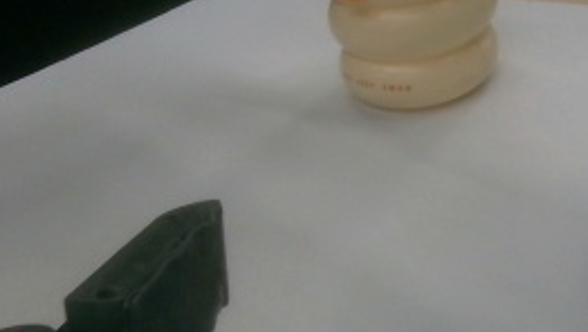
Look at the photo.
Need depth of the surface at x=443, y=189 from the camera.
23.2 centimeters.
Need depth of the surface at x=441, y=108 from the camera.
28.9 centimeters.
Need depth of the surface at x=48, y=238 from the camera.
28.2 centimeters.
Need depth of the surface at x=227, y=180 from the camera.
28.6 centimeters.
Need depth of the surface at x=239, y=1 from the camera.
55.2 centimeters.
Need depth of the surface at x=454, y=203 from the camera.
22.3 centimeters.
